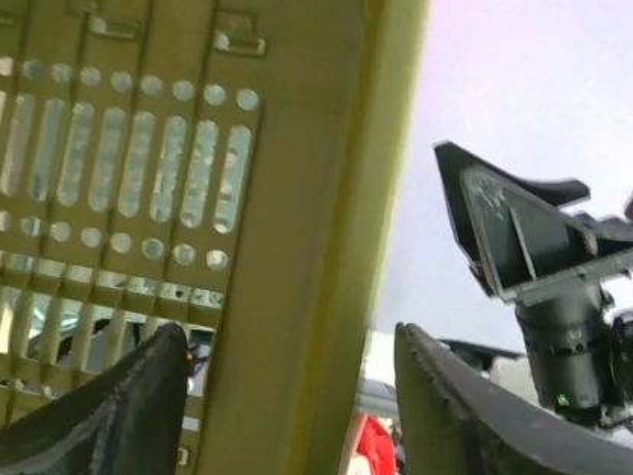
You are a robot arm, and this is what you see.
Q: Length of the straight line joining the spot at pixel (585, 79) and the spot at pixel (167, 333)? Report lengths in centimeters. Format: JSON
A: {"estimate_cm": 73.9}
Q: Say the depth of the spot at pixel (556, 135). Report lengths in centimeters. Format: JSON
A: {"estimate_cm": 75.3}
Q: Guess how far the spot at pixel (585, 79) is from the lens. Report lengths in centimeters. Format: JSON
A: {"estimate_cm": 74.1}
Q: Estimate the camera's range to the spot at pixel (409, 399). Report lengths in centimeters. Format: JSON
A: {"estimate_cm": 12.4}
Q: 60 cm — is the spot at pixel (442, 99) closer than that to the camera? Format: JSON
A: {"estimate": false}
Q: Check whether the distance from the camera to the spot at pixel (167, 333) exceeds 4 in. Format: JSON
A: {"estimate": true}
